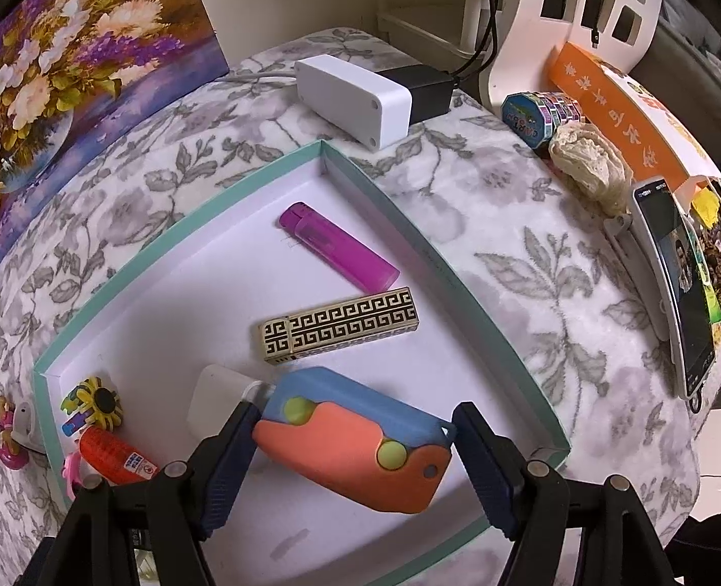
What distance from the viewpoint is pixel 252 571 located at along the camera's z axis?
115 millimetres

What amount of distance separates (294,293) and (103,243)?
20.2 cm

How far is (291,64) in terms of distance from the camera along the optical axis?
290 millimetres

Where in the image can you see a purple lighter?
(340, 247)

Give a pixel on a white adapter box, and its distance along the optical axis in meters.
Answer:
(349, 94), 0.193 meters

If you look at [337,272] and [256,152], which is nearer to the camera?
[337,272]

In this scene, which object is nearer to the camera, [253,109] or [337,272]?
[337,272]

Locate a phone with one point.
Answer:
(675, 285)

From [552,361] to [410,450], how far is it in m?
0.11

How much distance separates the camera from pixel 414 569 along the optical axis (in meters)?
0.10

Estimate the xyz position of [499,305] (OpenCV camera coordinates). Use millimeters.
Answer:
(81, 6, 170)

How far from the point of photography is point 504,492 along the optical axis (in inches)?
2.50

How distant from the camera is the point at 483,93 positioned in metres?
0.24

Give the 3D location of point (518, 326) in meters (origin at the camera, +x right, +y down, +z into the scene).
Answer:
(0.092, 0.017, 0.165)

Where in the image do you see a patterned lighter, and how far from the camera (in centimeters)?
[340,326], 15.2 centimeters

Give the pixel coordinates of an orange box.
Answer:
(624, 112)

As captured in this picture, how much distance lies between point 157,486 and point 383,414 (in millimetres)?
78

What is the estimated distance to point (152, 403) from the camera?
154 mm

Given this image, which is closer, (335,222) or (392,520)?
(392,520)

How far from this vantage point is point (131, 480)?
0.365 ft

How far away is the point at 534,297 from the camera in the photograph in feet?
0.56

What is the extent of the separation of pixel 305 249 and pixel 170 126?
0.823 ft
